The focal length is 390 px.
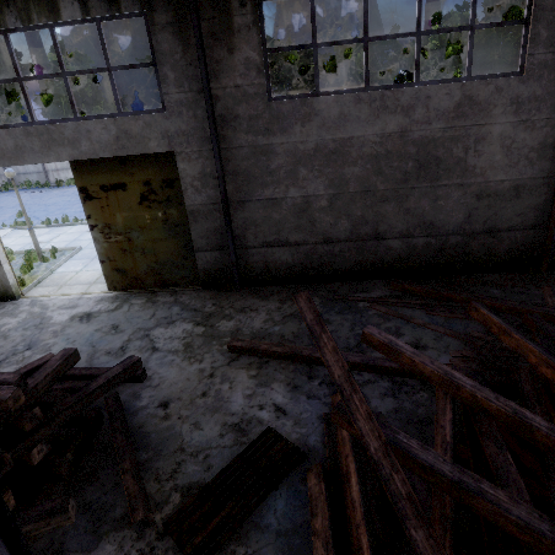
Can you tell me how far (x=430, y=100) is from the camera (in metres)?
8.42

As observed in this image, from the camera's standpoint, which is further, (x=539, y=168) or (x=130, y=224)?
(x=130, y=224)

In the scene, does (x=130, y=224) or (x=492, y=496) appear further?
(x=130, y=224)

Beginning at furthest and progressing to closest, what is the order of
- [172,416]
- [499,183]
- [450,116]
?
1. [499,183]
2. [450,116]
3. [172,416]

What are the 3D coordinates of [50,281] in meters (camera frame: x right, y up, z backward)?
(-7.40, -0.09, -12.96)

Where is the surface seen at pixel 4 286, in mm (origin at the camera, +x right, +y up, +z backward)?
(-7941, -223, -11559)

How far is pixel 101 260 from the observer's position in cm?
1119

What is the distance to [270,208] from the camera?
988cm

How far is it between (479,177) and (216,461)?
826 centimetres

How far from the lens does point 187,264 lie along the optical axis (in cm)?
1106

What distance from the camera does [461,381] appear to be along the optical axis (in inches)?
216

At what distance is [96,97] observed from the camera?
27615mm

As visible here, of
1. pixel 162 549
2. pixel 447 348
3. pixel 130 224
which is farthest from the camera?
pixel 130 224

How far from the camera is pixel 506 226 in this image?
382 inches

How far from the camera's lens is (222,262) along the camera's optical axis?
35.1 feet

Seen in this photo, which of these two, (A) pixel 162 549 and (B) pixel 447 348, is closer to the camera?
(A) pixel 162 549

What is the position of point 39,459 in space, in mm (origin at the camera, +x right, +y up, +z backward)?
(-3348, -2539, -5839)

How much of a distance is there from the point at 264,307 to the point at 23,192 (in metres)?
24.1

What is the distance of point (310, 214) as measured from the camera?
9.89m

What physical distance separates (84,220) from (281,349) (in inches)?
582

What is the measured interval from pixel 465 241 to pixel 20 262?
50.0ft

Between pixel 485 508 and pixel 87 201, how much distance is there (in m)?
10.4

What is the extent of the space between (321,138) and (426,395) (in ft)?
19.3
